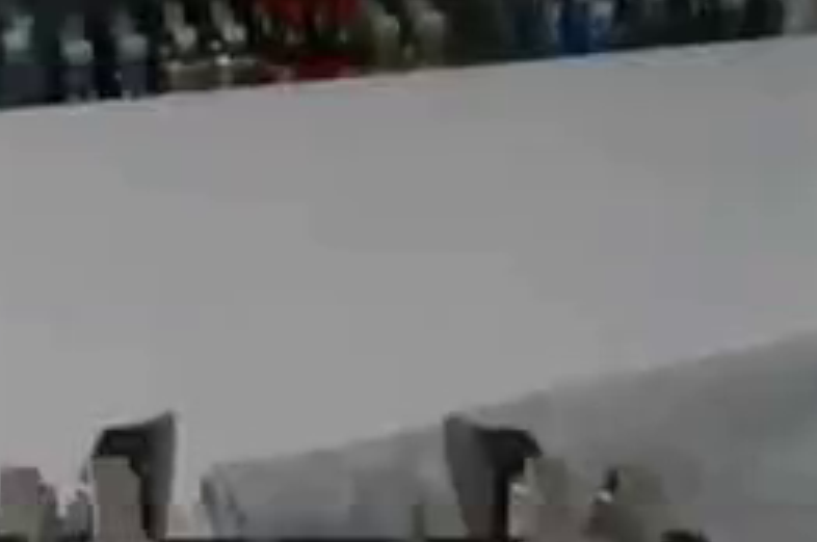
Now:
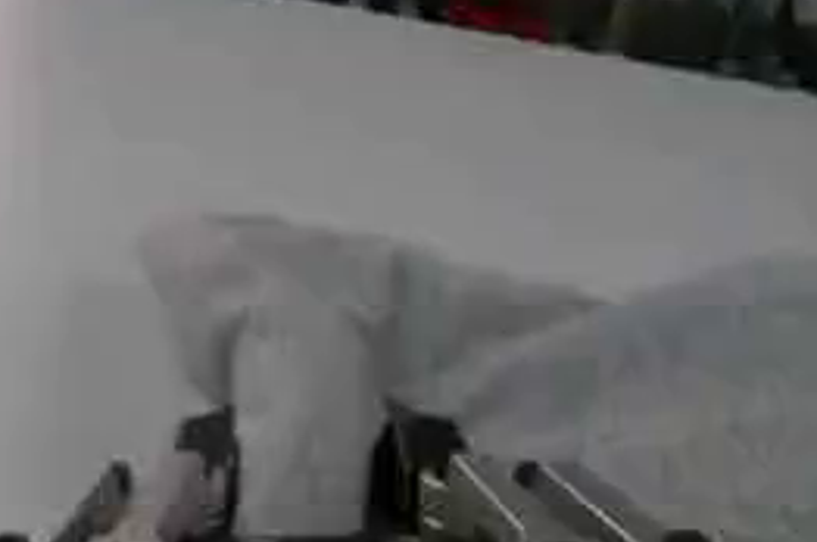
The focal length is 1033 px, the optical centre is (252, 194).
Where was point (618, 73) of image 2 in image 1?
[424, 87]
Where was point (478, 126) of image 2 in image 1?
[323, 189]
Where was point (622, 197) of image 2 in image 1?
[453, 224]
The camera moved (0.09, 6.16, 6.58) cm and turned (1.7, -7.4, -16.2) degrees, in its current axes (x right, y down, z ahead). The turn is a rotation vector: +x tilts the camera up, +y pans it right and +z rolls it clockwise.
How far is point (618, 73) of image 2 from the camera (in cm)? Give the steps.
Same point in image 1: (424, 87)
Lens distortion: small
Without the rotation = (424, 87) rotated by (-1.7, 7.4, 16.2) degrees = (582, 187)
Disparity in y = 187 − 73 = 114 px
Pixels from centre = 187 − 194 = -7 px
Depth = (focal length × move down − pixels from centre × move ahead) ÷ disparity = (1033 × 6.16 − (-7) × 6.58) ÷ 114 = (6363.28 − (-46.06)) ÷ 114 = 6409.34 ÷ 114 = 56.2 cm
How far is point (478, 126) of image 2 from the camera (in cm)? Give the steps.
Same point in image 1: (323, 189)
Lens distortion: small
Without the rotation = (323, 189) rotated by (-1.7, 7.4, 16.2) degrees = (451, 259)
Disparity in y = 259 − 126 = 133 px
Pixels from centre = 259 − 194 = 65 px
Depth = (focal length × move down − pixels from centre × move ahead) ÷ disparity = (1033 × 6.16 − 65 × 6.58) ÷ 133 = (6363.28 − 427.7) ÷ 133 = 5935.58 ÷ 133 = 44.6 cm
